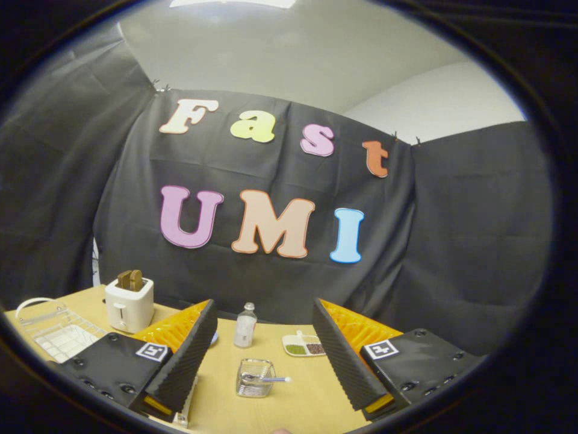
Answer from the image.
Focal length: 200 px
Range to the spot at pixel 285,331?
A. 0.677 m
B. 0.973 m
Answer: A.
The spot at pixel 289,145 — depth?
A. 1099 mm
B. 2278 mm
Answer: A.
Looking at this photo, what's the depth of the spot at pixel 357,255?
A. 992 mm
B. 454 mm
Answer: A.
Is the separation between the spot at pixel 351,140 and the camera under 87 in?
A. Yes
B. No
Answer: A.
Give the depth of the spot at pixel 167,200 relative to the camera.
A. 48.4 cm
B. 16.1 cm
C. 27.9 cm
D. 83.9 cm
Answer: D.
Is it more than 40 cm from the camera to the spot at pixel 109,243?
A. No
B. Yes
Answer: B.
